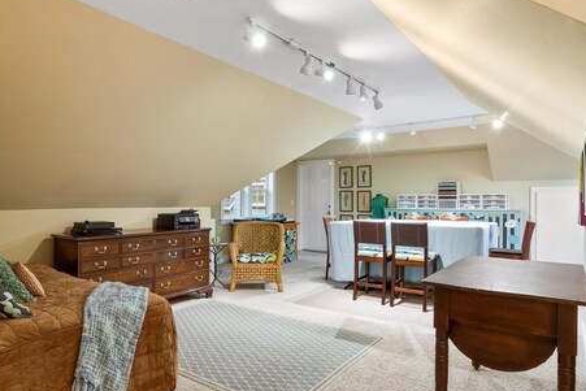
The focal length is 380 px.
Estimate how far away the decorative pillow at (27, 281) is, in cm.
256.2
